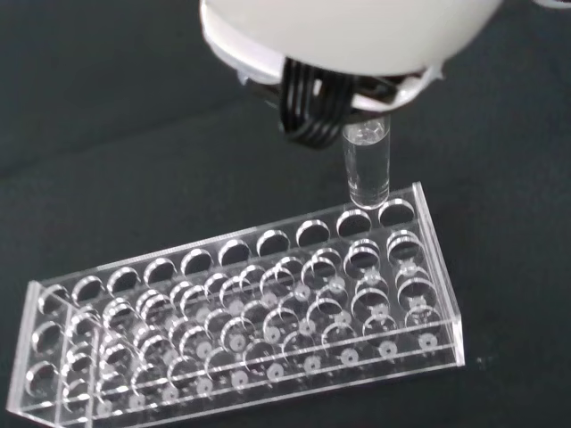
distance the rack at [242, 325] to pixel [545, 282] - 19.1 cm
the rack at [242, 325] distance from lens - 36.5 cm
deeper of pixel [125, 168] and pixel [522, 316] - pixel [125, 168]
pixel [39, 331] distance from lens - 33.6 cm
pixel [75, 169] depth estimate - 49.6 cm
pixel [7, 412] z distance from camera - 38.2 cm
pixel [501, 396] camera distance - 30.3 cm
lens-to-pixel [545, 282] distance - 33.0 cm
